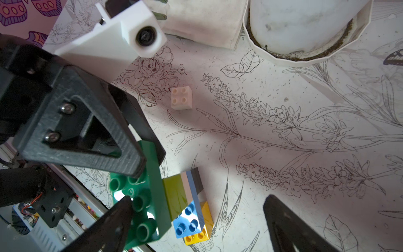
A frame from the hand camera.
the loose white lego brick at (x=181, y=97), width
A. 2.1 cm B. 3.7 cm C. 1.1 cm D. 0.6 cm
B.
